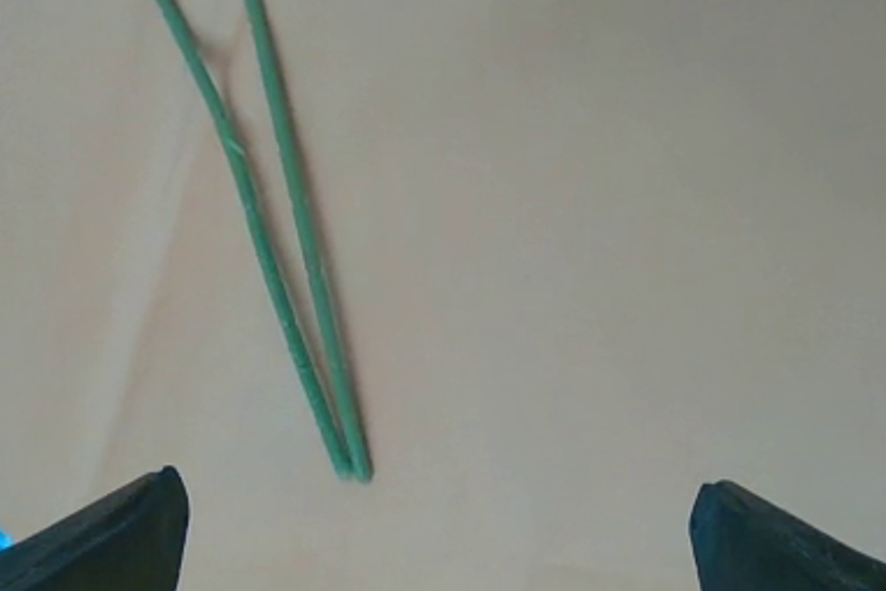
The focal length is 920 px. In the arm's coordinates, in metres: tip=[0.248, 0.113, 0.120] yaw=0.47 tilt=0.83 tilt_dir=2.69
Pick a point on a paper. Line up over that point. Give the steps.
Paper: pixel (749, 157)
Spot straight below the gripper: (671, 373)
Offset right in the picture ≈ 0.016 m
Offset up in the picture ≈ 0.055 m
Picture right, in the arm's axes = (cos(yaw), sin(yaw)) = (cos(0.47), sin(0.47)) = (0.892, 0.453)
Picture up, in the arm's axes = (-sin(yaw), cos(yaw)) = (-0.453, 0.892)
Move = offset right · picture right + offset up · picture up = 0.016 · (0.892, 0.453) + 0.055 · (-0.453, 0.892) = (-0.011, 0.056) m
Target = tip + move = (0.248, 0.113) + (-0.011, 0.056) = (0.237, 0.169) m
Distance to move = √((-0.011)² + 0.056²) = 0.057 m
Lined up to begin with (within 0.02 m)? 0.057 ≥ 0.02, so no
